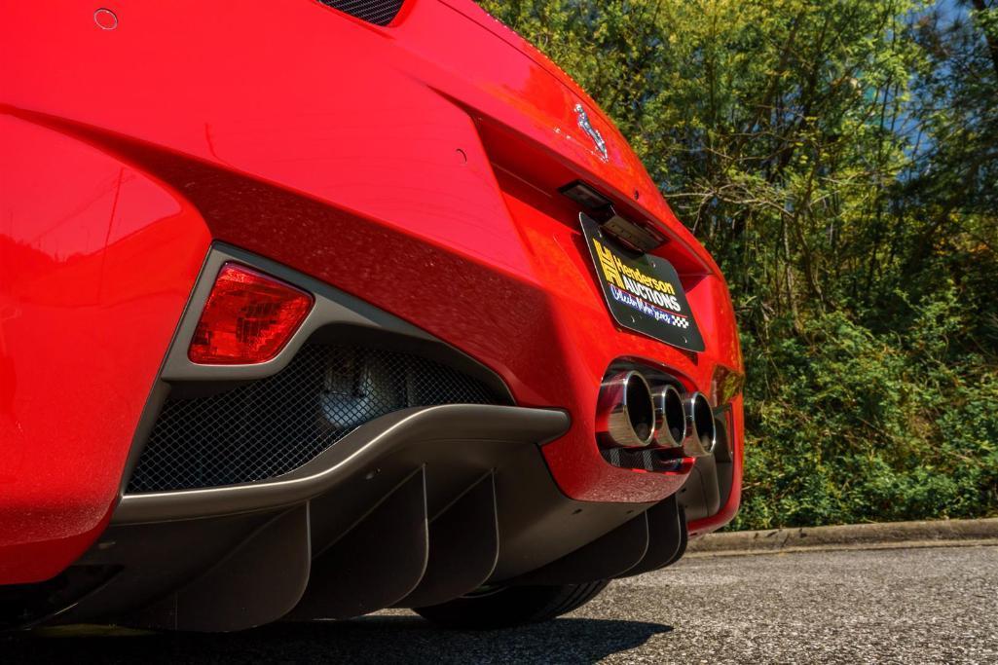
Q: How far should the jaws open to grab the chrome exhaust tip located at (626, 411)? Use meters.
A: Edge to edge, the chrome exhaust tip located at (626, 411) spans 0.092 meters.
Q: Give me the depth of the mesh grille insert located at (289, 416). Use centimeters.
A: The distance between the lens and the mesh grille insert located at (289, 416) is 148.7 centimeters.
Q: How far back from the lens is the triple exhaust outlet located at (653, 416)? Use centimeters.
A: Measured from the camera, the triple exhaust outlet located at (653, 416) is 179.9 centimeters away.
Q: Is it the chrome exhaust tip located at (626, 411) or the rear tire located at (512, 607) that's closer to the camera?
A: Out of the chrome exhaust tip located at (626, 411) and the rear tire located at (512, 607), closest to the camera is the chrome exhaust tip.
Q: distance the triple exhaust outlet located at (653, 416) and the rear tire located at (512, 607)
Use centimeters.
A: The actual distance between the triple exhaust outlet located at (653, 416) and the rear tire located at (512, 607) is close to 70.6 centimeters.
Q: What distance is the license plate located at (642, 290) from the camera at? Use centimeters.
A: The distance between the lens and the license plate located at (642, 290) is 193.2 centimeters.
